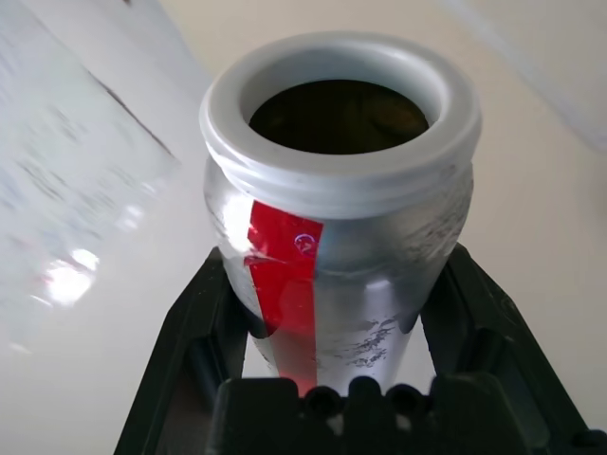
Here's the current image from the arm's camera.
How far away does the spot at pixel x=377, y=58 sit from the point where this was shot?
=> That's 7.7 cm.
Work out how far the spot at pixel x=181, y=434 is from the camera's viewpoint.
=> Roughly 7.0 cm.
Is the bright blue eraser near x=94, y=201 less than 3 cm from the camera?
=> I can't answer that: there isn't a bright blue eraser in the photo.
How far would I have to move to get from the bottle near x=337, y=245 to the spot at pixel x=395, y=258 in a straight line?
=> I get 1.1 cm.
